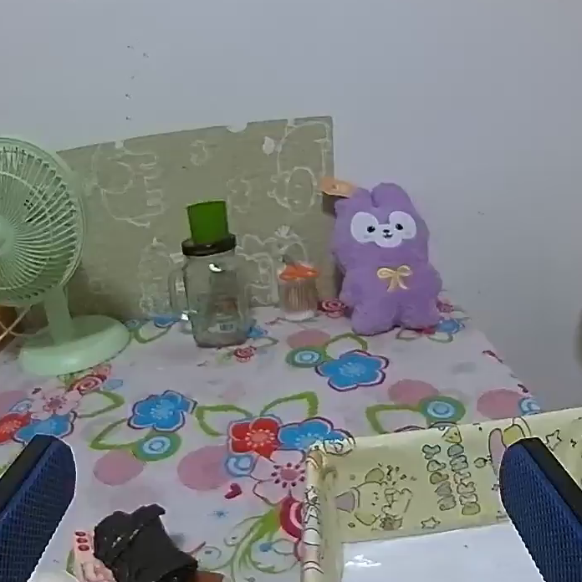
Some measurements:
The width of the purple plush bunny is 12.1 centimetres.
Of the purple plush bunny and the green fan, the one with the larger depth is the purple plush bunny.
